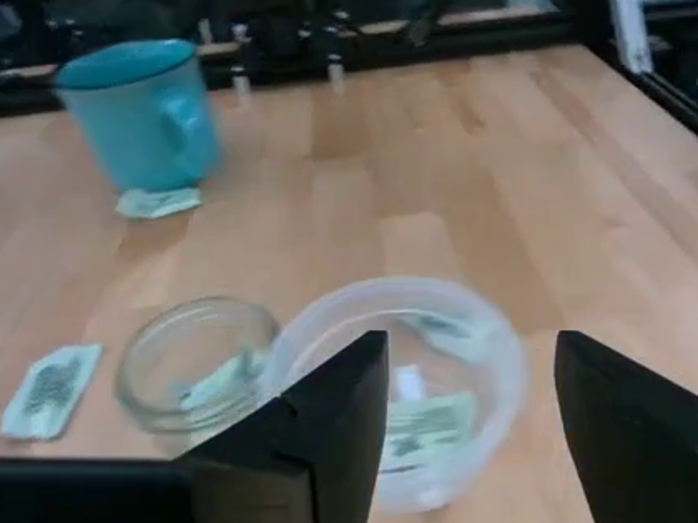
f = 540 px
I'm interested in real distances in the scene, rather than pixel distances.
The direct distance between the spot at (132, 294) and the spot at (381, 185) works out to 7.7 in.
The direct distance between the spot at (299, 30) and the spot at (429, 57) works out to 5.9 in.
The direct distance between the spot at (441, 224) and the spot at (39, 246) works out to 11.7 in.
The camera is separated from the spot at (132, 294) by 14.4 in.
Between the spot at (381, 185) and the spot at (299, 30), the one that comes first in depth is the spot at (381, 185).
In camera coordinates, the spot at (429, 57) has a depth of 24.5 in.
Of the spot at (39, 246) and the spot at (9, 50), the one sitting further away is the spot at (9, 50).
